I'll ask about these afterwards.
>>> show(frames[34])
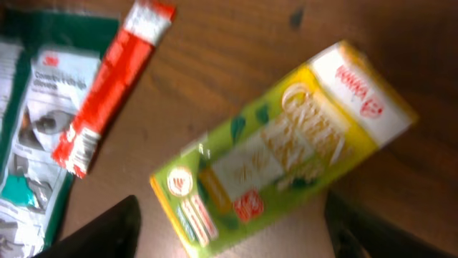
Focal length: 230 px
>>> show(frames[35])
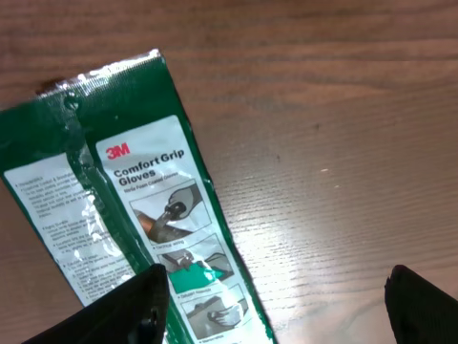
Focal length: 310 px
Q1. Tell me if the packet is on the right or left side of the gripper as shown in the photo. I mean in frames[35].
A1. Left.

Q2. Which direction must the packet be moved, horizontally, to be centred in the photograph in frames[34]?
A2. Left.

